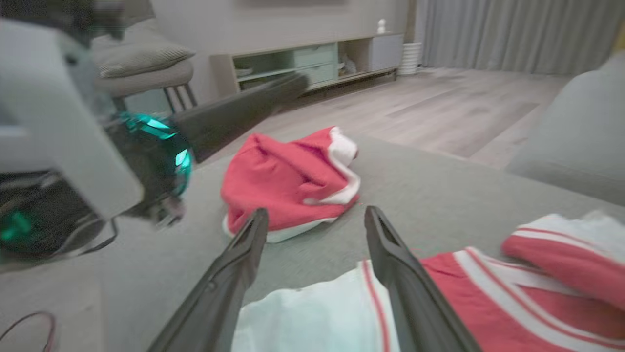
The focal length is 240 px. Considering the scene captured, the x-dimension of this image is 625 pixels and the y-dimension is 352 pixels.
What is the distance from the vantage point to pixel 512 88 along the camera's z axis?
208.6 cm

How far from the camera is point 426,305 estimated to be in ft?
0.208

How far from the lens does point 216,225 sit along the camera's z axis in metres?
0.291

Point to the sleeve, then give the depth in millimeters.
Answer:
(312, 318), 170 millimeters

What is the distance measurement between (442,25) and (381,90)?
5.371ft

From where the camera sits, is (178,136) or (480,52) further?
(480,52)

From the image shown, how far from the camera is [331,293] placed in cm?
18.5

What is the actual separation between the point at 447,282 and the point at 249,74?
84.66 inches

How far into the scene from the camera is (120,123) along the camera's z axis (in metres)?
0.103

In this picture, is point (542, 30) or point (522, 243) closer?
point (522, 243)

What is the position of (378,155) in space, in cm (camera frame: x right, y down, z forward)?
(11.0, -6.8, 40.3)

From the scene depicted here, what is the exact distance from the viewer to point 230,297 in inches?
2.74

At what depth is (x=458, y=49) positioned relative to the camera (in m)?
3.043

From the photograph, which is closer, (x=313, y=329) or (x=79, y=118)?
(x=79, y=118)

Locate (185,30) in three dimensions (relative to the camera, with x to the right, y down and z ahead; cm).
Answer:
(-93.0, -121.3, 171.9)

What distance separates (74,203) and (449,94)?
2544mm

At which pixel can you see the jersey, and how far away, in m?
[513,298], 0.165 m

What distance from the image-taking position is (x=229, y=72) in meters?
1.794

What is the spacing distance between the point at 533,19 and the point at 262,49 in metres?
2.860
